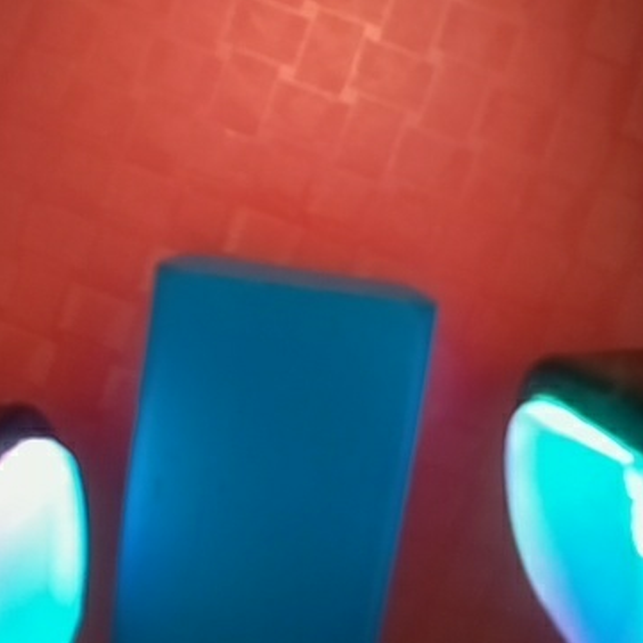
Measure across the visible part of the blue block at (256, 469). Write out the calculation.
Actual size ≈ 3.3 cm
Opposite edges: (130, 451), (409, 491)
Size in pixels = √((409 − 130)² + (491 − 451)²) = 282 px
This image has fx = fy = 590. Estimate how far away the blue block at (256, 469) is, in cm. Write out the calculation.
Distance from the camera = focal length × actual size / size in pixels = 590 × 3.3 / 282 = 6.9 cm
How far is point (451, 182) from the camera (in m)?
0.085
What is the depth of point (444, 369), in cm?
8.6
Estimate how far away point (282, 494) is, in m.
0.069
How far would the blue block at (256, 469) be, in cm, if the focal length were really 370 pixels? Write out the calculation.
Distance from the camera = focal length × actual size / size in pixels = 370 × 3.3 / 282 = 4.3 cm
